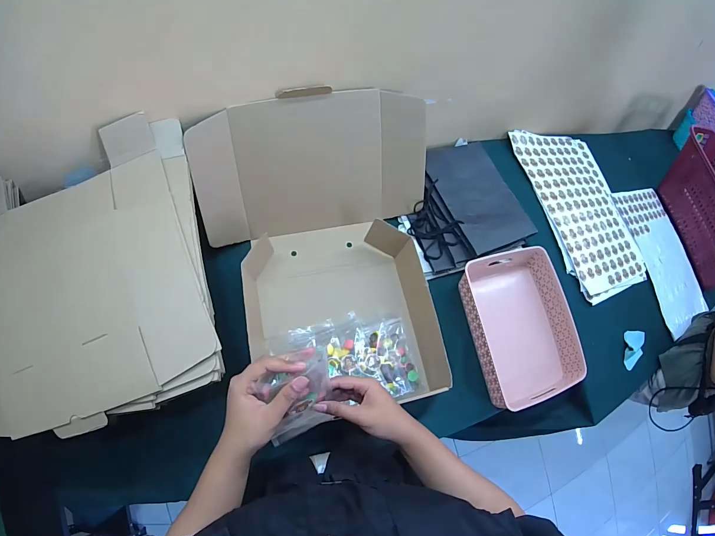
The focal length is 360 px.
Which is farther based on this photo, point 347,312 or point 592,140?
point 592,140

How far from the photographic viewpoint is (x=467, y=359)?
2.402 ft

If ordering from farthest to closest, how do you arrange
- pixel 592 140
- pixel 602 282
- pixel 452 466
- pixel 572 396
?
pixel 592 140, pixel 602 282, pixel 572 396, pixel 452 466

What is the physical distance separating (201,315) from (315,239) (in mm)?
393

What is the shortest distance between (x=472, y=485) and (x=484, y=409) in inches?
13.72

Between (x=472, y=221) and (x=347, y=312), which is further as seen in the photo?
(x=472, y=221)

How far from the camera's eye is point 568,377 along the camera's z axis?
688 mm

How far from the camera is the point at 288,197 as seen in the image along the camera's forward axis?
756 mm

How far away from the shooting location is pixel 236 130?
0.631 meters

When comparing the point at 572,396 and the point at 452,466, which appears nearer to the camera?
the point at 452,466

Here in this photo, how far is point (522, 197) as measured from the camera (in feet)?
2.884

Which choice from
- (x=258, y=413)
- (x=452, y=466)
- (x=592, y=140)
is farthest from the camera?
(x=592, y=140)

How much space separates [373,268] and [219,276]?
322mm

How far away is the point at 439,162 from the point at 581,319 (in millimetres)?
526

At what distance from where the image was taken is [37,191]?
1.736 feet

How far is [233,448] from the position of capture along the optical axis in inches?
13.27

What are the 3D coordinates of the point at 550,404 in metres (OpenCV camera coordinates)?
(0.464, 0.322, 0.726)

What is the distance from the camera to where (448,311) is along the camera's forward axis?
0.768 metres

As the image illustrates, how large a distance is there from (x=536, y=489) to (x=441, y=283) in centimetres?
129.6

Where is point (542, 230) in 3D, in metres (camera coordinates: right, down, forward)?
(0.482, -0.091, 0.848)

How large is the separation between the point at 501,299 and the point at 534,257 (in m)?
0.130

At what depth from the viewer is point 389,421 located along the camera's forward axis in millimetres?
424

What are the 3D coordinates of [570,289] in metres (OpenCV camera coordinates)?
(0.530, 0.058, 0.782)
